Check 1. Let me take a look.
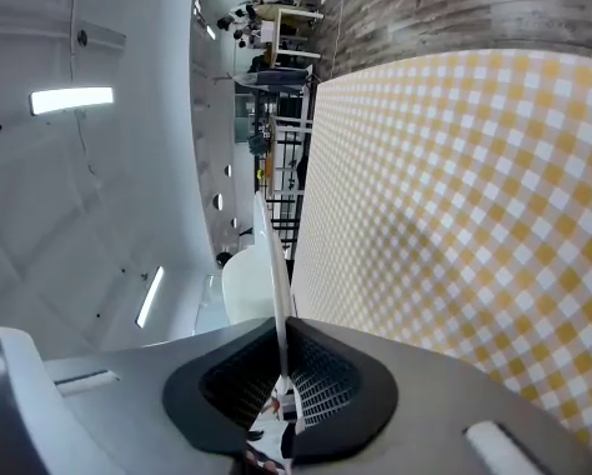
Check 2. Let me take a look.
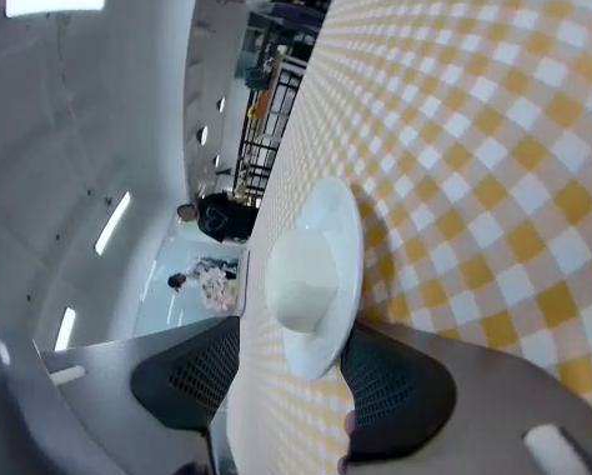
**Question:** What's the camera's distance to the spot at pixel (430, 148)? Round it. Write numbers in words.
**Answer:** Eight centimetres

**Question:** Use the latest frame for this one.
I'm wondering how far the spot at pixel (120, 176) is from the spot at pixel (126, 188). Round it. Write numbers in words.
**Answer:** Thirty-four centimetres

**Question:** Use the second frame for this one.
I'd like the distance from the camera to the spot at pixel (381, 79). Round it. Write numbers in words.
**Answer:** Eleven centimetres

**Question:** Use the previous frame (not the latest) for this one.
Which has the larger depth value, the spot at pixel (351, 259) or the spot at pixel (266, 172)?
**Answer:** The spot at pixel (266, 172)

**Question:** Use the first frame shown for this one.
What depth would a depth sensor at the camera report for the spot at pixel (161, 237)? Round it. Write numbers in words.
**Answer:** Three hundred seventy-five centimetres

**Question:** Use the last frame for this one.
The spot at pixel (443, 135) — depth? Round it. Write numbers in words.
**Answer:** Seven centimetres

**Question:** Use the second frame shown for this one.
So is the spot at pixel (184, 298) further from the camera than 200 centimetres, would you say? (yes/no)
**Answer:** Yes

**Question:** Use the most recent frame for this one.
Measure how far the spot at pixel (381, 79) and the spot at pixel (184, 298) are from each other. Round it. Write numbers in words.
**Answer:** Three hundred eighty-three centimetres

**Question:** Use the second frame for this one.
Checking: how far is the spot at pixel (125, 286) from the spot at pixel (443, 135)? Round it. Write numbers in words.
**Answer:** Four hundred twenty-eight centimetres

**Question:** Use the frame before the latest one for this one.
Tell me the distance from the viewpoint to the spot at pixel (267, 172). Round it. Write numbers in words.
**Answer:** Two hundred forty centimetres

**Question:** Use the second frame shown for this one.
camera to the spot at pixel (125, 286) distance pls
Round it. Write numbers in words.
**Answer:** Two hundred seventy-one centimetres

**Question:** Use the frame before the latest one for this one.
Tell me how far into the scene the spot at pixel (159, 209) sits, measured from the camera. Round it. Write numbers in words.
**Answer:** Three hundred thirty-five centimetres

